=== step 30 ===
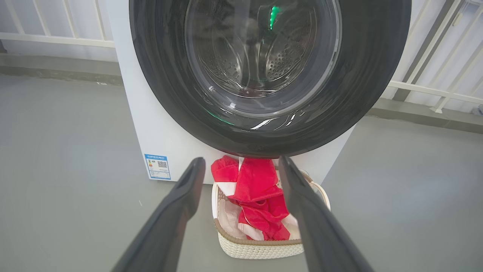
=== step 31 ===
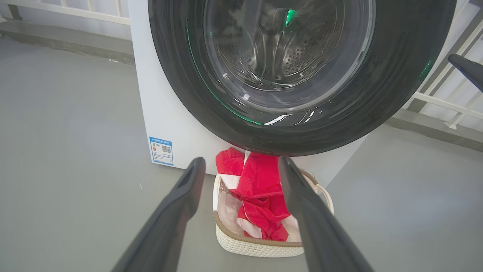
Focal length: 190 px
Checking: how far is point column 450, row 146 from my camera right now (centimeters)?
About 130.5 cm.
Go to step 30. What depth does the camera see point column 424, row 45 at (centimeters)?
About 121.7 cm.
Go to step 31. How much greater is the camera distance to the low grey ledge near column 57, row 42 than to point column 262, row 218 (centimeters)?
About 66.3 cm.
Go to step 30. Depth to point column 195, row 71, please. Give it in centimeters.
About 42.7 cm.
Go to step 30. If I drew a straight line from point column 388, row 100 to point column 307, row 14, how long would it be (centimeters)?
About 163.0 cm.
